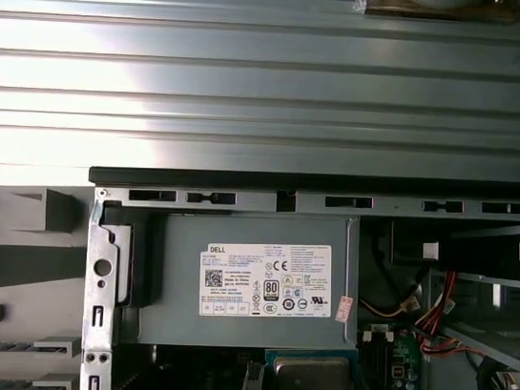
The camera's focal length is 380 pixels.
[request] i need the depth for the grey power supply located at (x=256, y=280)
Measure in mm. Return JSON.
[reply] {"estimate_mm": 223}
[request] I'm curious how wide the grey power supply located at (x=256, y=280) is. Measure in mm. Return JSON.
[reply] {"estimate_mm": 77}
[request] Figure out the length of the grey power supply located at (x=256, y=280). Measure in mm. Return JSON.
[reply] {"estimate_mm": 114}
